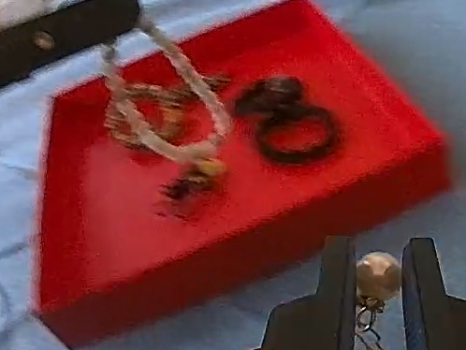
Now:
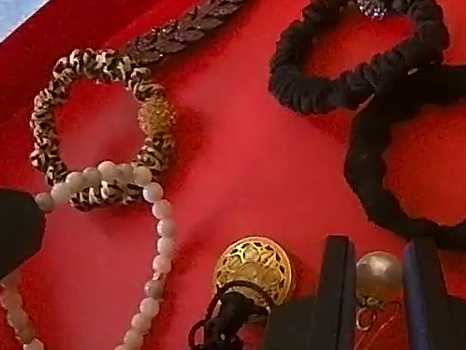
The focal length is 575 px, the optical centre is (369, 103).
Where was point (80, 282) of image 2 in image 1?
[120, 181]
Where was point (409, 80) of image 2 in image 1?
[284, 110]
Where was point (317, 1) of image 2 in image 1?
[256, 82]
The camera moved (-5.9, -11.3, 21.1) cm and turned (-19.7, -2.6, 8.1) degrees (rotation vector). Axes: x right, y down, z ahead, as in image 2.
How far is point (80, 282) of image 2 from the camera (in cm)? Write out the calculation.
Same point in image 1: (120, 181)
Lens distortion: too large to triangulate
Depth ≈ 16.9 cm
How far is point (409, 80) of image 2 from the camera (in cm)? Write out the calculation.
Same point in image 1: (284, 110)
Lens distortion: small
Without the rotation = (284, 110) rotated by (19.7, 2.6, -8.1) degrees = (294, -83)
Shift in y = -83 - 80 = -163 px
Pixels from centre = -83 - 103 = -186 px
Depth = (focal length × move down - pixels from centre × move ahead) / shift = (575 × (-11.3) - (-186) × 21.1) / (-163) = (-6497.5 - (-3924.6)) / (-163) = -2572.9 / (-163) = 15.8 cm
